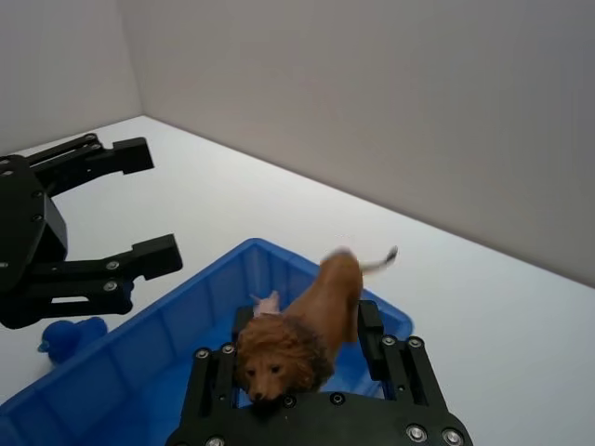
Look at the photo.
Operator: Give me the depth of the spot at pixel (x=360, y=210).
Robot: The spot at pixel (x=360, y=210) sits about 54.5 centimeters away.
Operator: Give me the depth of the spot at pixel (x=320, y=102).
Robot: The spot at pixel (x=320, y=102) sits about 55.2 centimeters away.
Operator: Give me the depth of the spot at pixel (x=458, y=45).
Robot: The spot at pixel (x=458, y=45) sits about 40.2 centimeters away.
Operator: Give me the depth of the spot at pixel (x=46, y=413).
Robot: The spot at pixel (x=46, y=413) sits about 24.7 centimeters away.
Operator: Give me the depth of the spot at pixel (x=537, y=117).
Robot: The spot at pixel (x=537, y=117) sits about 38.4 centimeters away.
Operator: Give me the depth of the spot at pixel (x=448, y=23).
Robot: The spot at pixel (x=448, y=23) sits about 39.9 centimeters away.
